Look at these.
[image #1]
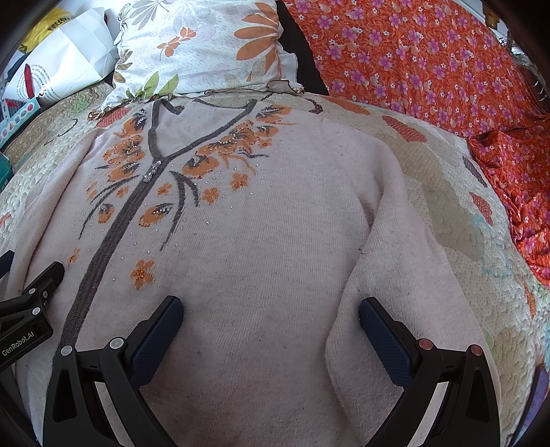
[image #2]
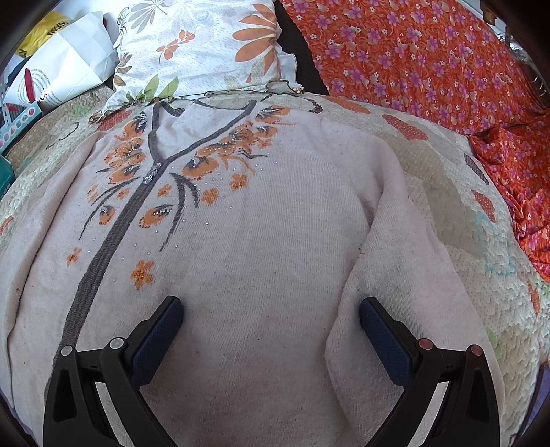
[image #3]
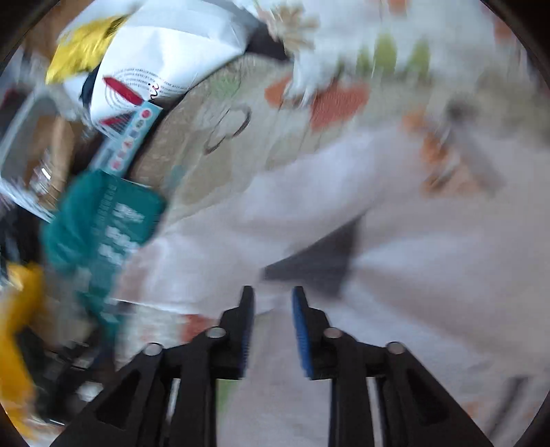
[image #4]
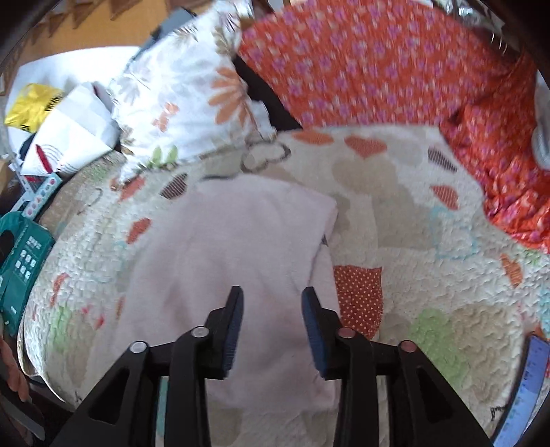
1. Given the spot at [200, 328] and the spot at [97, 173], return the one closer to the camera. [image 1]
The spot at [200, 328].
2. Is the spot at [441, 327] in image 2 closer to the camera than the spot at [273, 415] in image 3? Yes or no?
Yes.
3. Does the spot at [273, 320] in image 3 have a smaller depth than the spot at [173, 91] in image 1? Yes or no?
Yes.
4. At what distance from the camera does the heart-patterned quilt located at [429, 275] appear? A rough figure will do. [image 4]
191 millimeters.
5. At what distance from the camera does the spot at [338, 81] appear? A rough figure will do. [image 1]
354 millimeters.
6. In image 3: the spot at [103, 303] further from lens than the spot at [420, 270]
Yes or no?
Yes.
